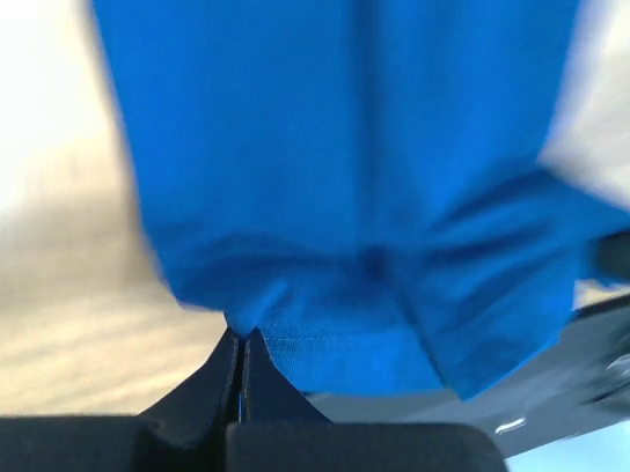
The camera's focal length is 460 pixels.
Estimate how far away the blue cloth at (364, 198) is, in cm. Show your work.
True size ≈ 17.4 cm
Edge pixels: (140, 198), (593, 198)
Size in the image = 593 − 140 = 453 px
Depth = focal length × true size ÷ size in the image = 460 × 17.4 ÷ 453 = 17.7 cm
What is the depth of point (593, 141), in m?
0.214
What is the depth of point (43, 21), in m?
0.130
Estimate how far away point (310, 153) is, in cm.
15.7
